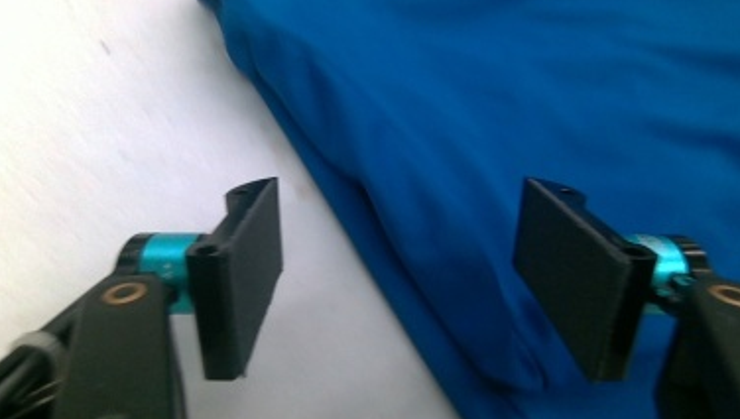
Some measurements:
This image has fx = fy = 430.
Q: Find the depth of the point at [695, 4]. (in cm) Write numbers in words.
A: twenty-three centimetres
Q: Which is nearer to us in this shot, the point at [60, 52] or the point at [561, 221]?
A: the point at [561, 221]
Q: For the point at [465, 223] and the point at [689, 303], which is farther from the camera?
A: the point at [465, 223]
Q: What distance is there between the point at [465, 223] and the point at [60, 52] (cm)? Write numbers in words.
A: fourteen centimetres
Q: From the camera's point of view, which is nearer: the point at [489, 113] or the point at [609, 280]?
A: the point at [609, 280]
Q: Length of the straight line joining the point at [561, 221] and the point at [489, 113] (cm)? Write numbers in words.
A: eight centimetres
